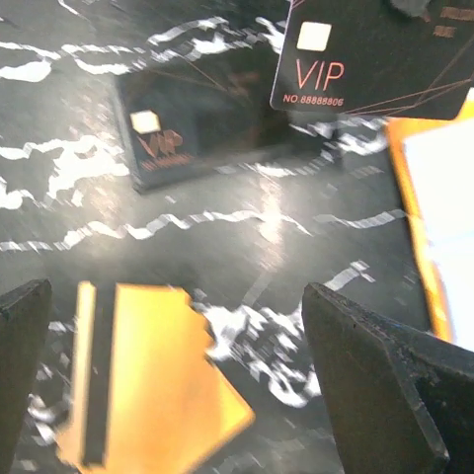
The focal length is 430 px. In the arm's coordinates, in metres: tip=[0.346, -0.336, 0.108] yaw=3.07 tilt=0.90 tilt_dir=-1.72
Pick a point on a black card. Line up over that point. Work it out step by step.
Black card: at (372, 61)
Where the gripper would land: (161, 276)
Offset right in the picture ≈ 0.072 m
Offset up in the picture ≈ 0.083 m
Picture right, in the arm's axes = (cos(yaw), sin(yaw)) = (cos(3.07), sin(3.07)) = (-0.997, 0.072)
Picture up, in the arm's axes = (-sin(yaw), cos(yaw)) = (-0.072, -0.997)
Move = offset right × picture right + offset up × picture up = 0.072 × (-0.997, 0.072) + 0.083 × (-0.072, -0.997) = (-0.078, -0.078) m
Target = tip + move = (0.346, -0.336) + (-0.078, -0.078) = (0.268, -0.414) m
Distance to move = √((-0.078)² + (-0.078)²) = 0.110 m
Already lined up (within 0.02 m)? 0.110 ≥ 0.02, so no
